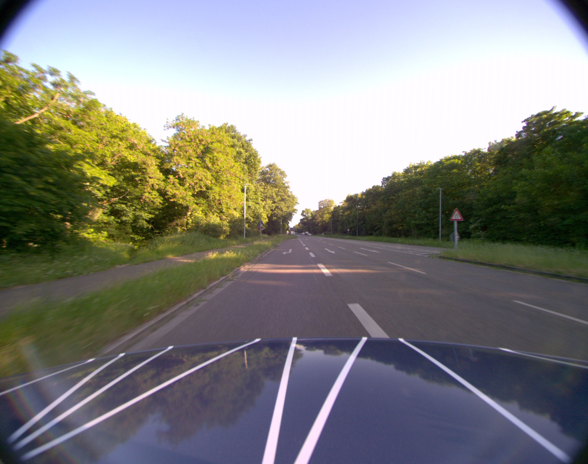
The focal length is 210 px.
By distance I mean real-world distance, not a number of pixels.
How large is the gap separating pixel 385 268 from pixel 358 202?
212 ft

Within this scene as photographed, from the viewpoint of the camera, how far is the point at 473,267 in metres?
9.39

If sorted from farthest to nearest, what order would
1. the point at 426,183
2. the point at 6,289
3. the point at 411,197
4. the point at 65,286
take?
the point at 411,197 → the point at 426,183 → the point at 65,286 → the point at 6,289

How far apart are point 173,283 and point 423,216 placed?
125ft

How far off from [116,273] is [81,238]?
12.6 feet

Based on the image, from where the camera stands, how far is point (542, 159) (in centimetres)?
1930

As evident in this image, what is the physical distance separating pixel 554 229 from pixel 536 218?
212cm

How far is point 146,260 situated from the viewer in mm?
10350

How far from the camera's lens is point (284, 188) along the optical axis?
5106 centimetres

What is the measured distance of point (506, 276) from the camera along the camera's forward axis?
7.76 meters

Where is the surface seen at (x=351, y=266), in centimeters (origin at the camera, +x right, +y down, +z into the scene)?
(284, 159, 1037)

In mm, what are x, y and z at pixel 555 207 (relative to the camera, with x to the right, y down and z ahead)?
(22888, -2384, 18167)

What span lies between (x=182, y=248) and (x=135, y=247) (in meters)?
16.0

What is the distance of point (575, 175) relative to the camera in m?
17.1

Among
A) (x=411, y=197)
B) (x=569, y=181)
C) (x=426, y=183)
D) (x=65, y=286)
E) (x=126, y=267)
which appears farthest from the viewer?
(x=411, y=197)

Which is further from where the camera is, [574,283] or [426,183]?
[426,183]

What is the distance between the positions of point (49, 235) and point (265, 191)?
134 ft

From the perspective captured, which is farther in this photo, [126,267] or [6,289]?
[126,267]

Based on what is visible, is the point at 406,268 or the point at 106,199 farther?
the point at 106,199

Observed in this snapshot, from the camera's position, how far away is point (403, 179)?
5292 cm

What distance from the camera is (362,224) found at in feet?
213

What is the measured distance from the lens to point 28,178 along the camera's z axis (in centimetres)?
611

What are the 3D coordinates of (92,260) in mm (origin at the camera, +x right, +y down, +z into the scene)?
(-8030, 1033, 8182)
